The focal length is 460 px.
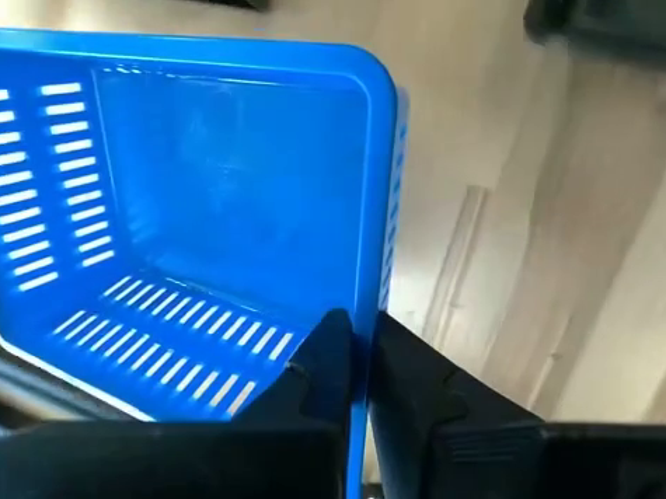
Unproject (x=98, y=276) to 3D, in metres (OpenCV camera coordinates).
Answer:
(-0.101, 0.012, 0.192)

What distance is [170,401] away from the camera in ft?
0.495

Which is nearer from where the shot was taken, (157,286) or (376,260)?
(376,260)

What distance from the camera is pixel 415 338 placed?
88 mm

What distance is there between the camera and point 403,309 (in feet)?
0.722

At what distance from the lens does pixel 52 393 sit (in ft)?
0.960

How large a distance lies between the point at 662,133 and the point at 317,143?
0.429 ft

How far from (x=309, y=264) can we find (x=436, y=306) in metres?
0.076

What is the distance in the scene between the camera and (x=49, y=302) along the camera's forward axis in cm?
17.8

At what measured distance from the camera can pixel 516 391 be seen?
0.700ft

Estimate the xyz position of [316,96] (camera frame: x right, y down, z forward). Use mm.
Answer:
(-5, -49, 146)

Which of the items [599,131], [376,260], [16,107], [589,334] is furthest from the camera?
[589,334]

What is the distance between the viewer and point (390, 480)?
8.1cm

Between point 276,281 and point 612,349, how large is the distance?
0.481 ft

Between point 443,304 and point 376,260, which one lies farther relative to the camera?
point 443,304

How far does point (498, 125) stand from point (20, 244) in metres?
0.192

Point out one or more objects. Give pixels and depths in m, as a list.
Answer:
- blue basket [182,237]: 0.190 m

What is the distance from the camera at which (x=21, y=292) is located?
0.554ft
